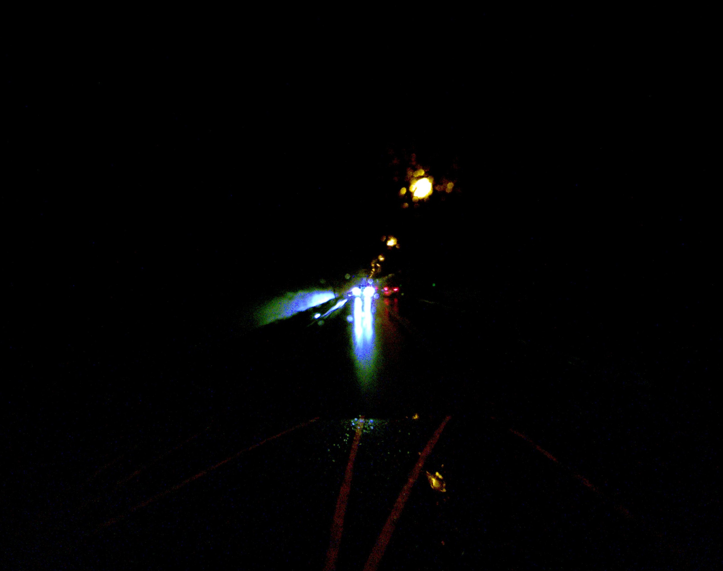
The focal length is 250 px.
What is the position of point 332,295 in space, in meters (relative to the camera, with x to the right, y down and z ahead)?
(-3.19, 0.75, 27.02)

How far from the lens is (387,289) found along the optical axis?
105ft

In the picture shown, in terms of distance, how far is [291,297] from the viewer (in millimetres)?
12365

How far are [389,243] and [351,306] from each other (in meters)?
5.83

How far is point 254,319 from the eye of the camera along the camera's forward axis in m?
8.00

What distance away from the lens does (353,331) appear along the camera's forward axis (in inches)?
364

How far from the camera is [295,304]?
1290 cm

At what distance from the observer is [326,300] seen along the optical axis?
22.1 m

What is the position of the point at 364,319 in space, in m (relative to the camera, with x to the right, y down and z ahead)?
(0.07, 1.51, 12.14)

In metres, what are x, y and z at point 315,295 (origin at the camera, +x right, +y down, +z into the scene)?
(-3.33, 0.47, 17.77)

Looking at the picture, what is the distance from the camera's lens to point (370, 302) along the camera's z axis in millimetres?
23685

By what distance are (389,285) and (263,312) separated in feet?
80.2

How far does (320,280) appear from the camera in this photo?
20.6 m

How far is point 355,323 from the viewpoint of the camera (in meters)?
11.1
